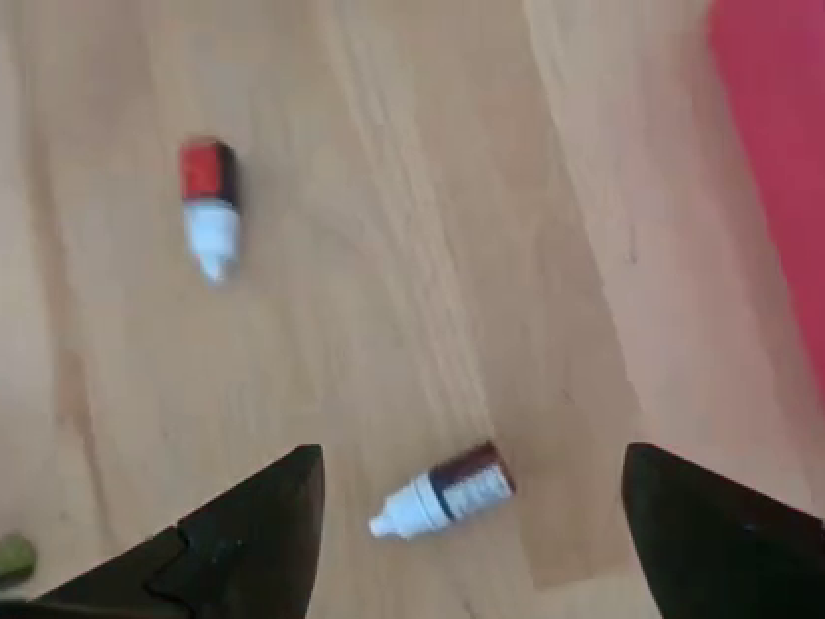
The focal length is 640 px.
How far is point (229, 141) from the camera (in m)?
0.238
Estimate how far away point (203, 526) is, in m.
0.074
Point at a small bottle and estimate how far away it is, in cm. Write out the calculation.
Location: (467, 485)
Edge pixels: (372, 533), (503, 467)
Apparent span = sqrt((503 - 372)^2 + (533 - 467)^2) = 147 px
Physical span: about 4.9 cm
Depth = focal length * physical span / apparent span = 640 * 4.9 / 147 = 21.3 cm
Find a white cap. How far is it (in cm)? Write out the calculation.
Location: (211, 215)
Edge pixels: (212, 199), (212, 282)
Apparent span = 282 - 199 = 83 px
Physical span: about 2.8 cm
Depth = focal length * physical span / apparent span = 640 * 2.8 / 83 = 21.6 cm
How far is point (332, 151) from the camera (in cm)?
23.4
